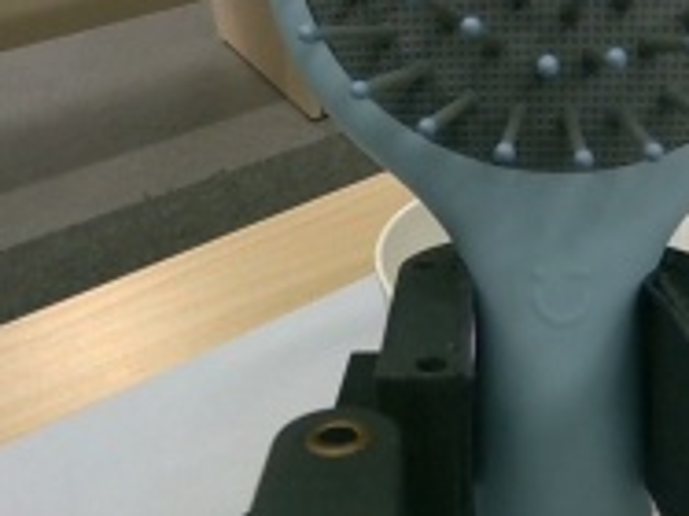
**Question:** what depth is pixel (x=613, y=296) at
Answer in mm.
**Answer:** 89mm.

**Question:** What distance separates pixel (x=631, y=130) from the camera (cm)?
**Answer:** 8.1cm.

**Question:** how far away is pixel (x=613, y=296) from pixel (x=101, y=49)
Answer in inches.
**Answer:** 91.2in.

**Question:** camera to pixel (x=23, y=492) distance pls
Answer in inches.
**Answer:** 12.3in.

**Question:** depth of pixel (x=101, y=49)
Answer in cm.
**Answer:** 224.2cm.

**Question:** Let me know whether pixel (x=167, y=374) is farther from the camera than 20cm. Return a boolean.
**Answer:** True

